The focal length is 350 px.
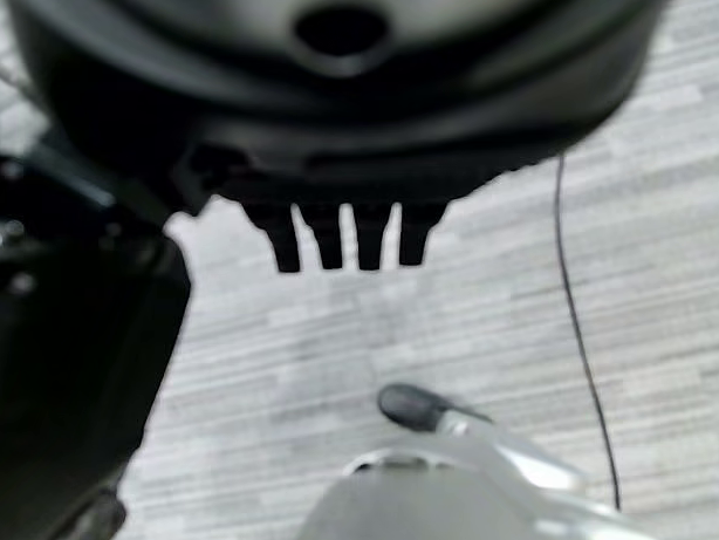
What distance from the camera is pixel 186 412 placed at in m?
0.664

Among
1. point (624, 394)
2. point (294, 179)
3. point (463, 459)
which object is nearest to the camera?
point (294, 179)

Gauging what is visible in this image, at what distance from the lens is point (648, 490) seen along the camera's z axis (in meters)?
0.520

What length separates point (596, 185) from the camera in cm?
60.5

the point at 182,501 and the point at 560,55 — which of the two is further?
the point at 182,501

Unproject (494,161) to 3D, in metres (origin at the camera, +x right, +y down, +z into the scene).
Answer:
(0.025, -0.020, 0.065)

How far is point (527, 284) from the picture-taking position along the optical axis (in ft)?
1.951

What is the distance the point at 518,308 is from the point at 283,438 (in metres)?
0.466

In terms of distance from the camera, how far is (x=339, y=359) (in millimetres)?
625

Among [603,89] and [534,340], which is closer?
[603,89]

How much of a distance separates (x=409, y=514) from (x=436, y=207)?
16.3cm

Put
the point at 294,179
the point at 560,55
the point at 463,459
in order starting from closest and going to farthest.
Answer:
the point at 560,55 < the point at 294,179 < the point at 463,459

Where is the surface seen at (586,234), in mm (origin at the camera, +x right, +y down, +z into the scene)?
(379, -58, 594)

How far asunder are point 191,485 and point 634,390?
2.536 ft

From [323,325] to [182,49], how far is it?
608mm

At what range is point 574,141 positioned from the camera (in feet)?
0.210

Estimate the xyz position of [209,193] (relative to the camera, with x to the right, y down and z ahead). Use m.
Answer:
(-0.030, -0.015, 0.071)

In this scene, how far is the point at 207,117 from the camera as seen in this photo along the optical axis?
0.174ft

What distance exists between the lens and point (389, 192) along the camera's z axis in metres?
0.081

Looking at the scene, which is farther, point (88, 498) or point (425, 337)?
point (425, 337)

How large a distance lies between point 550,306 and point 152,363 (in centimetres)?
62.8

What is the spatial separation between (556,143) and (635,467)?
0.687m

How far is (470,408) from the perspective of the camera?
0.575 m
